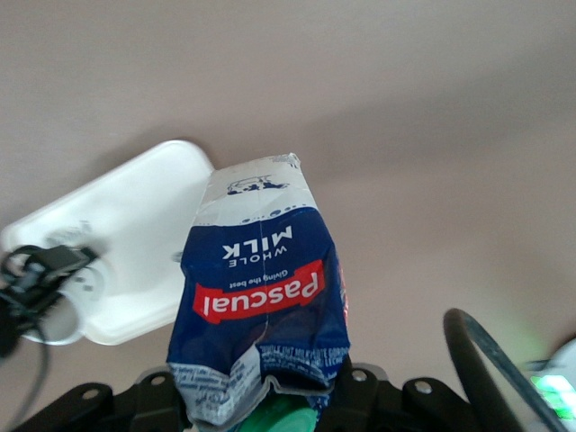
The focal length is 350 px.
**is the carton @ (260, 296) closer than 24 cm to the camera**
Yes.

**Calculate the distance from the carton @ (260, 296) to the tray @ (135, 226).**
37.5 cm.

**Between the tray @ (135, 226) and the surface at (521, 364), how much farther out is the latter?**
9.6 cm.

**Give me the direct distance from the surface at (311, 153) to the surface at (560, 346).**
48.9 cm.

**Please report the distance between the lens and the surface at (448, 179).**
42.3 cm.

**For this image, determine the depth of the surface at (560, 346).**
52.9 cm.

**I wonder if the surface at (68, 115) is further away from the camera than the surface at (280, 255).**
Yes.

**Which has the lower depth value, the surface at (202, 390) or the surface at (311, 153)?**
The surface at (202, 390).

